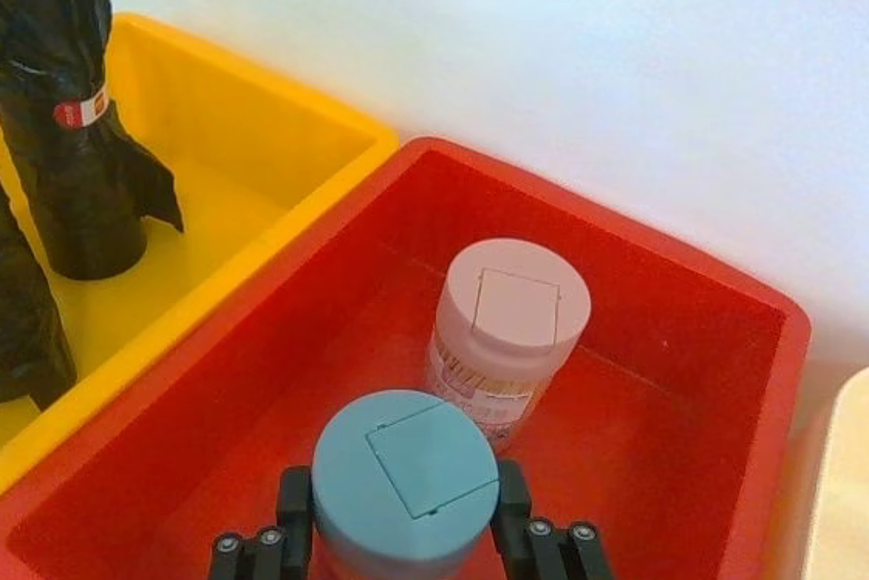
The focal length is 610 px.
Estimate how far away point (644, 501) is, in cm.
24.2
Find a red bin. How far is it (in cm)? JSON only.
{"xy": [684, 339], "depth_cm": 26.0}
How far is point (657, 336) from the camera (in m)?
0.266
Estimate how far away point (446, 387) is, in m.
0.222
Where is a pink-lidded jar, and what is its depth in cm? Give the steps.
Position in the image: (504, 330)
Endpoints: (440, 292), (557, 372)
Apparent size = √((557 - 440)² + (372 - 292)²) = 142 px
True size ≈ 4.8 cm
Distance = focal length · true size / apparent size = 610 · 4.8 / 142 = 20.6 cm
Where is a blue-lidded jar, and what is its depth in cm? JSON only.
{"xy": [402, 477], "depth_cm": 14.8}
